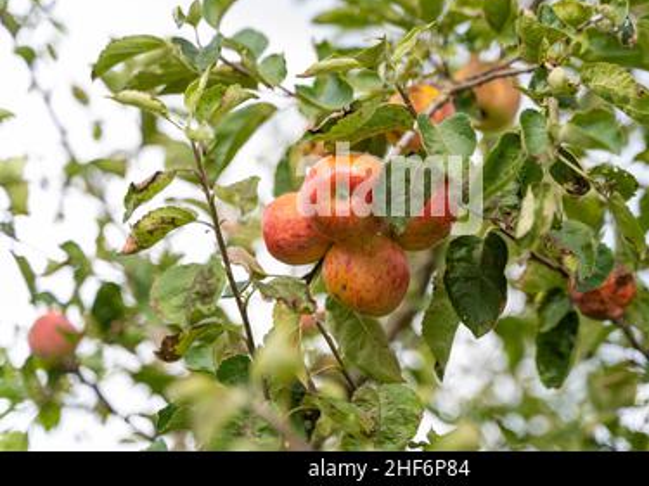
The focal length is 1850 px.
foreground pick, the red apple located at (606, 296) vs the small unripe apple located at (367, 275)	the small unripe apple
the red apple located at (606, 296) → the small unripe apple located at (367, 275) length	0.3 m
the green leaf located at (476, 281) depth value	1.3 m
